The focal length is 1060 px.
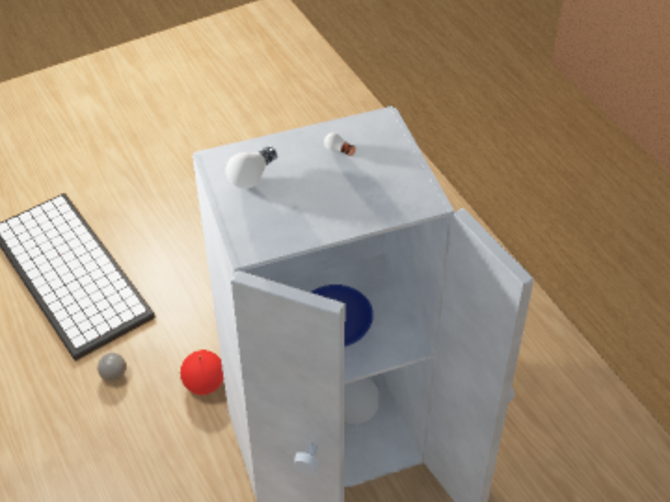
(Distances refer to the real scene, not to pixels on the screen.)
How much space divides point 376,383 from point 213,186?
530 millimetres

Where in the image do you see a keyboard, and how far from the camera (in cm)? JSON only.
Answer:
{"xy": [71, 276], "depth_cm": 161.1}

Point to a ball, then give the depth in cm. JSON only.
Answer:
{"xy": [360, 400], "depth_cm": 141.1}

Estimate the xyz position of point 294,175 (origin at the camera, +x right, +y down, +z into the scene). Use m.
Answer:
(-0.041, -0.077, 1.077)

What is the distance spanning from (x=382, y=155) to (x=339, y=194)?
0.07 metres

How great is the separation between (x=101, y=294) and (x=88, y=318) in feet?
0.14

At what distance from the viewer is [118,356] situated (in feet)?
4.91

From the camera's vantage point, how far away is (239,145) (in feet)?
3.63

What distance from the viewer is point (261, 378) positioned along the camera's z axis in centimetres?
110.0

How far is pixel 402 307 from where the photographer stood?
4.186ft

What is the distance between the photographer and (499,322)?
1.06m

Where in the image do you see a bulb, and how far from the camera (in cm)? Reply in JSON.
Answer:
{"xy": [250, 166], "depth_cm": 104.0}

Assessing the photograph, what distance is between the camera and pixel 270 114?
1.87m

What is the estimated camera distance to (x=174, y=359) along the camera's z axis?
1534mm

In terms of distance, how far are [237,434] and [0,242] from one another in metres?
0.52

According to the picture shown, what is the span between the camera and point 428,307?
3.935ft

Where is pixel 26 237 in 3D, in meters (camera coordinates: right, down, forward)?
(-0.478, -0.023, 1.661)
